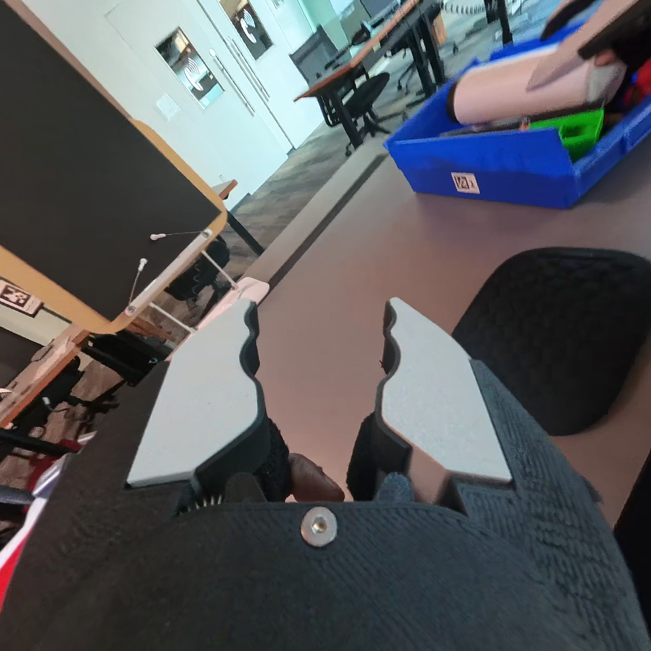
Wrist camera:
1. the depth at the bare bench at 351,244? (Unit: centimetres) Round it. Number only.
56
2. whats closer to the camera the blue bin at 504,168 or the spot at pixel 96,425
blue bin at 504,168
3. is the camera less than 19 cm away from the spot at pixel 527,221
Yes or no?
no
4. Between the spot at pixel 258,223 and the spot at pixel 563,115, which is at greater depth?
spot at pixel 258,223
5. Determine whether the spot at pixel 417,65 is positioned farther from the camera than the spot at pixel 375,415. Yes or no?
yes
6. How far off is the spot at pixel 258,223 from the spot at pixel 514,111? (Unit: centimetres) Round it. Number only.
348
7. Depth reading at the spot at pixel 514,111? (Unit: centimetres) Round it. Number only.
40
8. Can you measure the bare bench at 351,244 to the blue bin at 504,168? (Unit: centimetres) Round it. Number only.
27
